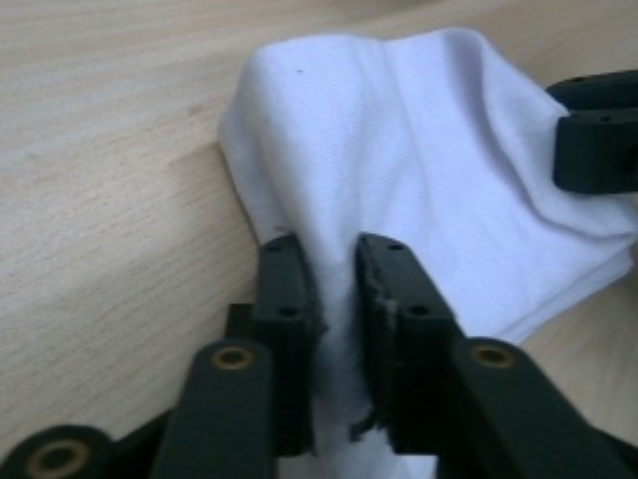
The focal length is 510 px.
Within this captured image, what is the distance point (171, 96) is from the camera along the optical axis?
0.118 m

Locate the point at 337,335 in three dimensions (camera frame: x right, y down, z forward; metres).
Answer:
(0.003, 0.017, 0.089)

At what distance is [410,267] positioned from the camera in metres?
0.086

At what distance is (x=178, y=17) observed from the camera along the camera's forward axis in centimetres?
12.7

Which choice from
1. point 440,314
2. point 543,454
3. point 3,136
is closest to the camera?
point 543,454

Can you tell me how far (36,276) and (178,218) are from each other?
0.102 feet

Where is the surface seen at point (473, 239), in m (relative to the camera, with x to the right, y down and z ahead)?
(0.041, 0.000, 0.137)

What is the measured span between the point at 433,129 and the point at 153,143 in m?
0.076

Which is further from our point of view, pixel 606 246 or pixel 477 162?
pixel 606 246

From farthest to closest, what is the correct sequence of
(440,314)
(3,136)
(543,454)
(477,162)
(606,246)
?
1. (606,246)
2. (477,162)
3. (3,136)
4. (440,314)
5. (543,454)

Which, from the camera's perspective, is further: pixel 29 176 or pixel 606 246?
pixel 606 246

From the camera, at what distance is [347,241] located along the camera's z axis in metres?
0.093

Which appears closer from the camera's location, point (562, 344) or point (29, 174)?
point (29, 174)

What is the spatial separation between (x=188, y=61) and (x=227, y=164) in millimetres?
29

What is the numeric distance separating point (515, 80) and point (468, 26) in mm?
65

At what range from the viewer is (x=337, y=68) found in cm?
10.0

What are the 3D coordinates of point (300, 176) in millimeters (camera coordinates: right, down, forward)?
(-3, -11, 91)

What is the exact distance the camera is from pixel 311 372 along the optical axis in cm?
8.5

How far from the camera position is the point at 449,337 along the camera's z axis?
72 mm

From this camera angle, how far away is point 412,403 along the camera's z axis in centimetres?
7.4

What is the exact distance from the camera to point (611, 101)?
0.169 meters

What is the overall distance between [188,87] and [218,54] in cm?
1.5

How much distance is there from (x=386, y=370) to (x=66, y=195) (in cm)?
6.9
